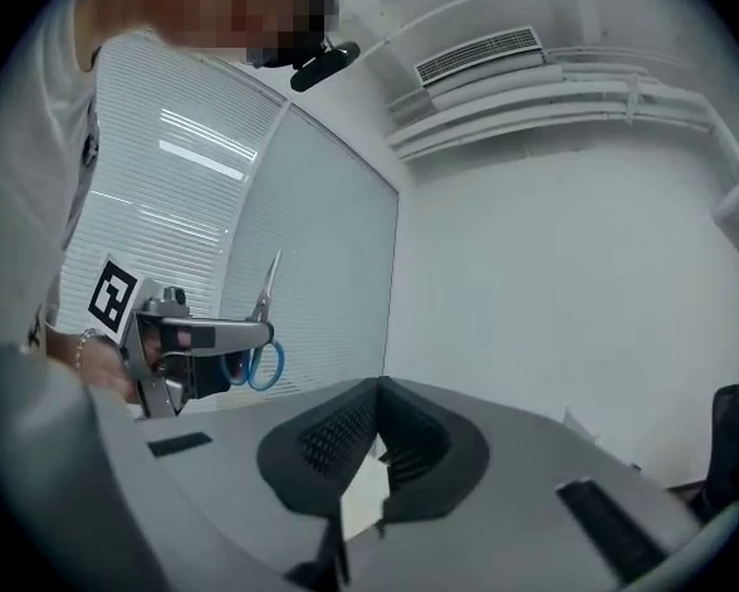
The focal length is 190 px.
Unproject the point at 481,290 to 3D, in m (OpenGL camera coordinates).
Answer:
(0.799, 0.029, -1.228)

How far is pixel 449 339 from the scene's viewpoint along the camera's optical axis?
1.329 m

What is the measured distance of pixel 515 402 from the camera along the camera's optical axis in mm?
962

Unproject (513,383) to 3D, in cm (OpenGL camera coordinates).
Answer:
(92.7, -58.5, -99.9)

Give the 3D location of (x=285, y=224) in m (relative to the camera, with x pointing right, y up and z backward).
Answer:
(-0.394, 0.332, -0.815)

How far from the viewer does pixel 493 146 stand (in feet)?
4.056

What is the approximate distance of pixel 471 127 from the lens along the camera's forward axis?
1.023m

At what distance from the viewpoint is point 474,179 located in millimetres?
1349

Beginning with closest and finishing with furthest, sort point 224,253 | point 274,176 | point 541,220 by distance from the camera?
point 224,253 < point 274,176 < point 541,220

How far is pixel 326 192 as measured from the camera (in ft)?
3.197

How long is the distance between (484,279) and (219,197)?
158.4 cm

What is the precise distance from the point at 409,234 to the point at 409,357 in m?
1.060

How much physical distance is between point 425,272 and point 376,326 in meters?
0.628

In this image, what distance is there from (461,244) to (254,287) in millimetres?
1418

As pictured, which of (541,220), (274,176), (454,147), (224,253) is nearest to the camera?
(224,253)

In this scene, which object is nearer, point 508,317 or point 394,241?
point 508,317

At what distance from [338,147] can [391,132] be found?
79.5cm

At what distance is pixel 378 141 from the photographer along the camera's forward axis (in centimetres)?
128.8

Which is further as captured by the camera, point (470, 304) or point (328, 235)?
point (470, 304)

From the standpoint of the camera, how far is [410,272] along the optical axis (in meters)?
1.593

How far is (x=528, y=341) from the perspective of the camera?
3.220 ft

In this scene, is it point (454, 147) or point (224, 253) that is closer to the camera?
point (224, 253)

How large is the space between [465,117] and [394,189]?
839 mm
